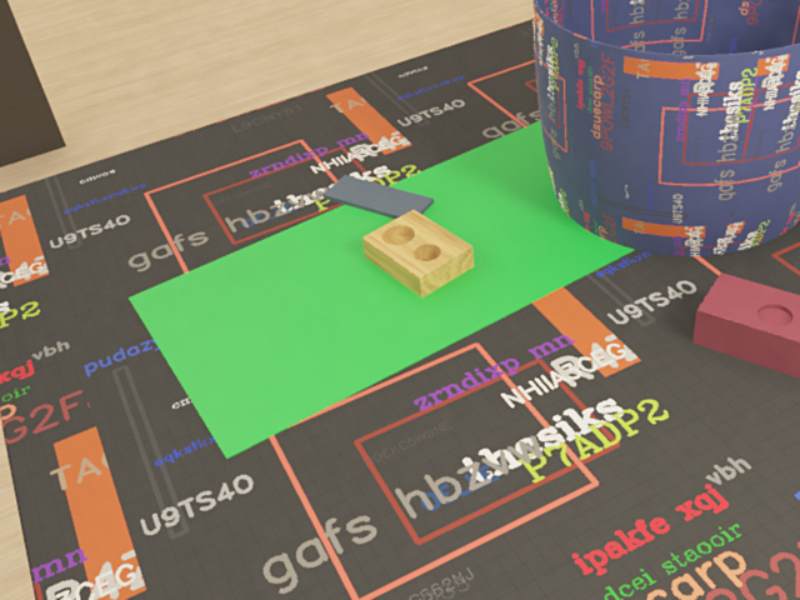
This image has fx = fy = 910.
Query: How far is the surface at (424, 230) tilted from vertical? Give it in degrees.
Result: 90°
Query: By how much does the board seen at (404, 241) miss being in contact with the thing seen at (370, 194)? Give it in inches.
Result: 0.3 inches
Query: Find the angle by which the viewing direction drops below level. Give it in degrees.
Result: 40°
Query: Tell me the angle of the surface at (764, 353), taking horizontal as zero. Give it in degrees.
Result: 90°
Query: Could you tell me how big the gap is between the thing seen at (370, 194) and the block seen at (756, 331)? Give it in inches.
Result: 9.7 inches
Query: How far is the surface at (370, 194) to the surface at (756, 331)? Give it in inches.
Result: 13.5 inches
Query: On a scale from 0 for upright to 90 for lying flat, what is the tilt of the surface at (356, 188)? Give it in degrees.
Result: 90°
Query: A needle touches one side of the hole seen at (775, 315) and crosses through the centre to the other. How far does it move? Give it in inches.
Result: 0.8 inches
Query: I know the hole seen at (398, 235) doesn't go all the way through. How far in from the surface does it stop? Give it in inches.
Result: 0.4 inches
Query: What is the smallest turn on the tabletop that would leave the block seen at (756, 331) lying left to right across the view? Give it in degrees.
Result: 35°
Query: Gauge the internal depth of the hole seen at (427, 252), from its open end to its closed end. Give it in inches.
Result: 0.5 inches
